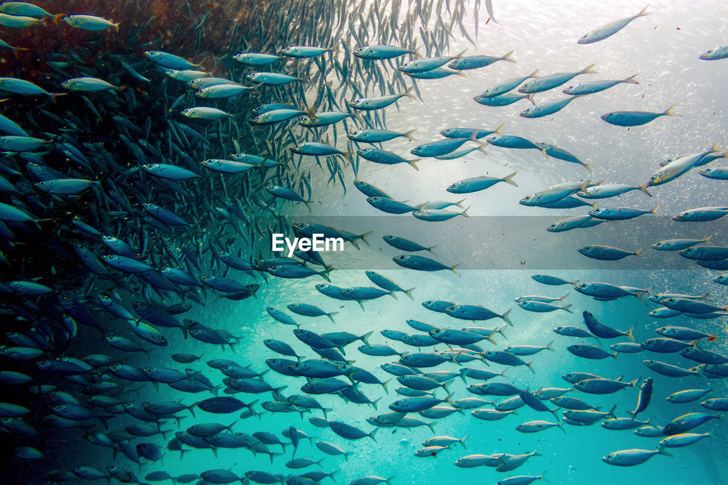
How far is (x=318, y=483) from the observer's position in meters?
6.75

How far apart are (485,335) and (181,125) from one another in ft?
16.6

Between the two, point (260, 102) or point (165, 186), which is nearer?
point (165, 186)

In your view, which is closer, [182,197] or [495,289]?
[182,197]

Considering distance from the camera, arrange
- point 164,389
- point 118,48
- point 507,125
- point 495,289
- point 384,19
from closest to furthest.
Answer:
point 118,48 → point 384,19 → point 507,125 → point 164,389 → point 495,289

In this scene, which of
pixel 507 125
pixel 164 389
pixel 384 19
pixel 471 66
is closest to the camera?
pixel 471 66

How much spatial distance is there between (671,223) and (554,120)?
19.3 feet

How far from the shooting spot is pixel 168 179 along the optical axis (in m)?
4.06

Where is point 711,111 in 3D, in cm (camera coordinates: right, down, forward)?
(967, -366, 905)

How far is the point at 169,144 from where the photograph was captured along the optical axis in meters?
4.16

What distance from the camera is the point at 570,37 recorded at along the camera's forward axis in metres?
8.18

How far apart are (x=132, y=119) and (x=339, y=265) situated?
1133cm

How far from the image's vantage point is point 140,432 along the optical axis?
17.4 feet

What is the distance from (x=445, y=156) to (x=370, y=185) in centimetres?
113

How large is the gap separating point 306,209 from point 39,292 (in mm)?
8358

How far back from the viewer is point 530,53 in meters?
8.56

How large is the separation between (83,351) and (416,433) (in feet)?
83.0

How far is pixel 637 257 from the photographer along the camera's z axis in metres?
12.3

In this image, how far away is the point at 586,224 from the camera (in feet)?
14.8

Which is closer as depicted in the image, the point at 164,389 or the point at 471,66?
the point at 471,66

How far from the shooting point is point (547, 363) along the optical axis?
2105 centimetres

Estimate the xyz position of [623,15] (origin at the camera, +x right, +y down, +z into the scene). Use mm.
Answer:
(6248, -5473, 7840)

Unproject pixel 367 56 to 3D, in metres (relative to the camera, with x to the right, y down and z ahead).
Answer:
(0.04, -2.08, 3.64)
